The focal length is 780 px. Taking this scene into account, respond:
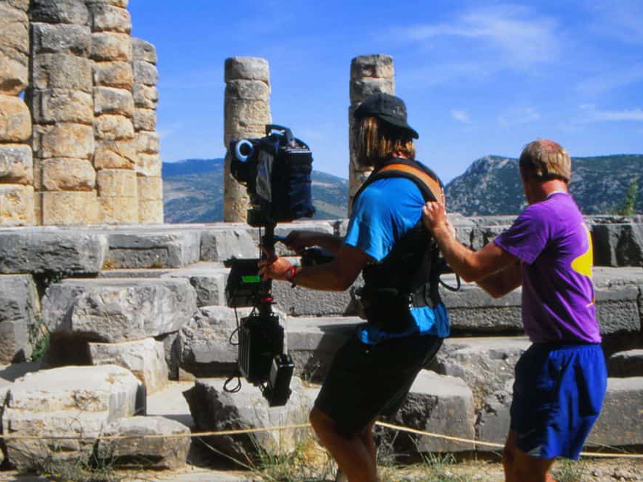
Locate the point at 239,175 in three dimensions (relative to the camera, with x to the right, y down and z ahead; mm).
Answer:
(-360, -286, 3428)

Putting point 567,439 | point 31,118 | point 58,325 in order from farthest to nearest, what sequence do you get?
point 31,118 → point 58,325 → point 567,439

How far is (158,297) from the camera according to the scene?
21.9ft

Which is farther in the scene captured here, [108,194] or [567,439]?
[108,194]

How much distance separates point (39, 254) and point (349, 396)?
231 inches

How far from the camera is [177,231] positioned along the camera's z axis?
9604mm

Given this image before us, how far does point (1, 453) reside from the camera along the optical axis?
184 inches

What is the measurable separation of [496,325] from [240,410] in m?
2.92

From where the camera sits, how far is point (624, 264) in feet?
31.3

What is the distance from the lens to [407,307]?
10.1ft

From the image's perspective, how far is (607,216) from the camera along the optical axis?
50.1ft

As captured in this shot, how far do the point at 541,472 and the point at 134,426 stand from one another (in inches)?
102

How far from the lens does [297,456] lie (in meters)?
4.64

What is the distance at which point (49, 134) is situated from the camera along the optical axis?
1399 cm

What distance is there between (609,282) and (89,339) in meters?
4.54

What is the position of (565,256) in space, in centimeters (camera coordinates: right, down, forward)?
(95, 6, 304)

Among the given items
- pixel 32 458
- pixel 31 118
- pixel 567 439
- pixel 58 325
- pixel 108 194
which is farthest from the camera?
pixel 108 194

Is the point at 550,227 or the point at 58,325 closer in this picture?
the point at 550,227

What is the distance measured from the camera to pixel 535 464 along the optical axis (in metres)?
3.00

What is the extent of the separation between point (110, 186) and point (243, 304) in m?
14.4

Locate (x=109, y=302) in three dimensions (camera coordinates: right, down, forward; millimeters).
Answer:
(-1723, 499, 6338)

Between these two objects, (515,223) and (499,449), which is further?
(499,449)

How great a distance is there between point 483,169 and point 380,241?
59.3 meters
